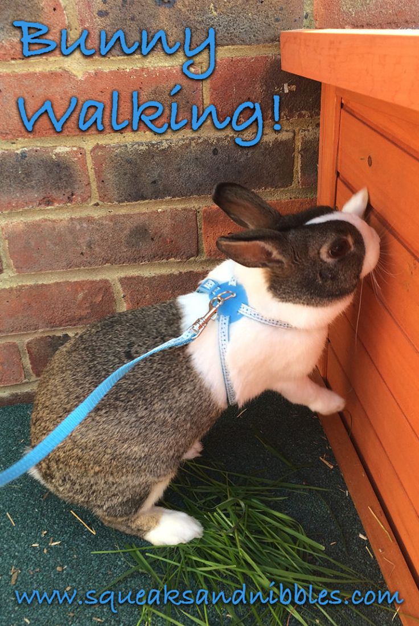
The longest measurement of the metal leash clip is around 4.5 cm.
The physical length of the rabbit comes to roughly 36.6 cm.
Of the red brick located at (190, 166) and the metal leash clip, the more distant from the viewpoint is the red brick.
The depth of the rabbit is 70.4 cm.
